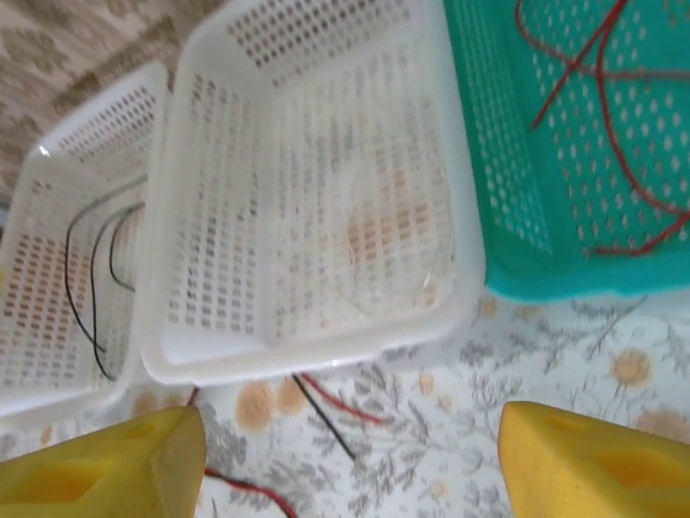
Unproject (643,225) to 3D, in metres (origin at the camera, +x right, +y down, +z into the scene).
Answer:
(0.187, -0.021, 0.298)

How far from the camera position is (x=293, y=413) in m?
0.40

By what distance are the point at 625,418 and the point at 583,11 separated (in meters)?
0.30

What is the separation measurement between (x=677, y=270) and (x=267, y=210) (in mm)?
355

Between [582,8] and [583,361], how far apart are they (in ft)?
0.88

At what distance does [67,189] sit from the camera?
2.001ft

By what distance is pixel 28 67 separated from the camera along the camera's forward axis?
572mm

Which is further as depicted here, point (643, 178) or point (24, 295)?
point (24, 295)

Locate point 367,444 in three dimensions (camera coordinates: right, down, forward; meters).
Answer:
(0.017, 0.135, 0.355)

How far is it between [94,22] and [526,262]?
52.8cm

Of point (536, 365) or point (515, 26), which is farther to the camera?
point (515, 26)

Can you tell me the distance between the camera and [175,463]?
81 millimetres

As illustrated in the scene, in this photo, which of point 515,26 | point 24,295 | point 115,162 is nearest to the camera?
point 515,26

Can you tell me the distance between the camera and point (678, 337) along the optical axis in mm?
275

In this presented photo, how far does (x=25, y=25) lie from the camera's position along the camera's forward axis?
1.703 feet

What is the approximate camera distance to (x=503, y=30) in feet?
1.27

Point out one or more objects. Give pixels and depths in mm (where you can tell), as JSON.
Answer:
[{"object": "red cables", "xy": [606, 111]}, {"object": "teal basket", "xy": [491, 184], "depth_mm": 270}]

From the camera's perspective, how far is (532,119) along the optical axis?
0.36 metres
